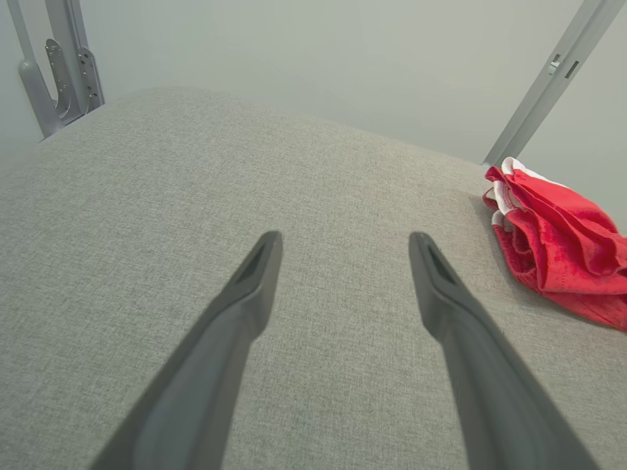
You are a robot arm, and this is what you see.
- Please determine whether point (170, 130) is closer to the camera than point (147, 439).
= no
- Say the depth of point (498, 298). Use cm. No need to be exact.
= 26
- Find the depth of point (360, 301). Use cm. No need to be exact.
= 24
